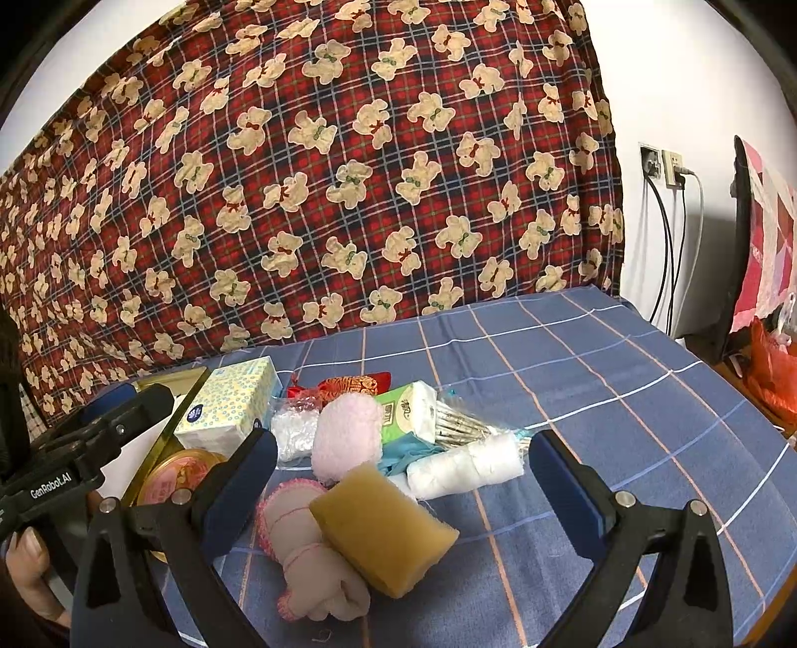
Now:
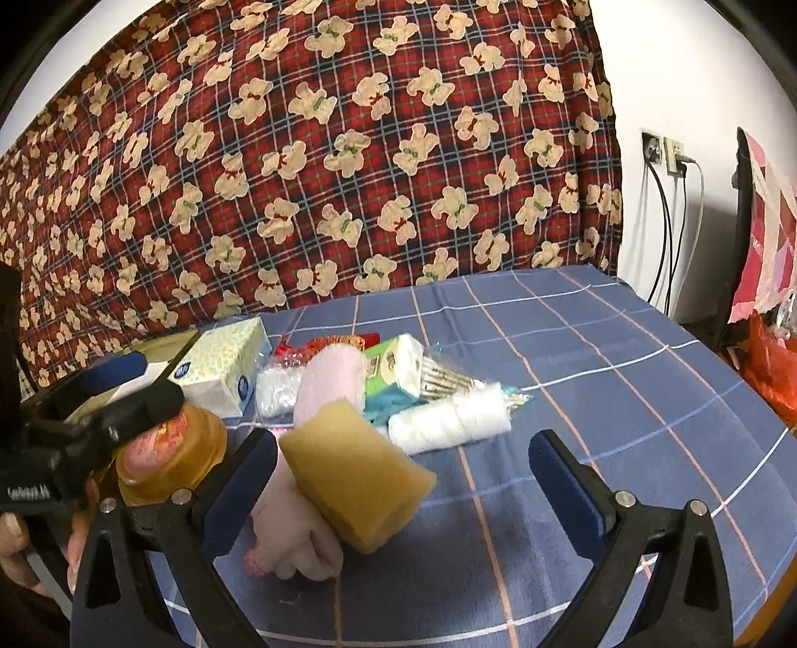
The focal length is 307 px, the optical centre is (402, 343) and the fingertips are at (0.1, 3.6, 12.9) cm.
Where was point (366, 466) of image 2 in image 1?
[395, 526]
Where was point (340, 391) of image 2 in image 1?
[358, 442]
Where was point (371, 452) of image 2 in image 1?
[400, 514]
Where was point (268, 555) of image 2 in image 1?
[301, 602]
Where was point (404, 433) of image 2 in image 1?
[422, 482]
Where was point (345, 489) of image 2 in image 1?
[372, 543]
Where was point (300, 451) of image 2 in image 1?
[328, 511]
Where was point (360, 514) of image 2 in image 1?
[388, 566]
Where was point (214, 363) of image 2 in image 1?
[228, 407]
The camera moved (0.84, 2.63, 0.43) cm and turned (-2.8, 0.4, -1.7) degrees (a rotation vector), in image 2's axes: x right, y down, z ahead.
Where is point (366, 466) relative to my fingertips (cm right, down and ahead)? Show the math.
Match in image 1: (395, 526)
Lens distortion: too large to triangulate
Depth ~ 12.3 cm
Right of the camera ~ -1.5 cm
Down from the camera ~ 5.2 cm
From the fingertips = (right, down, depth) - fingertips = (-1.5, 5.2, 12.3) - (0.1, 3.6, 12.9) = (-1.6, 1.6, -0.6) cm
Would the fingertips close on that exact spot? maybe
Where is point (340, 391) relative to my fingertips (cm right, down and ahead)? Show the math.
Match in image 1: (358, 442)
Lens distortion: too large to triangulate
Depth ~ 21.7 cm
Right of the camera ~ -4.5 cm
Down from the camera ~ 3.5 cm
From the fingertips = (right, down, depth) - fingertips = (-4.5, 3.5, 21.7) - (0.1, 3.6, 12.9) = (-4.6, -0.1, 8.8) cm
Would the fingertips close on that exact spot? no
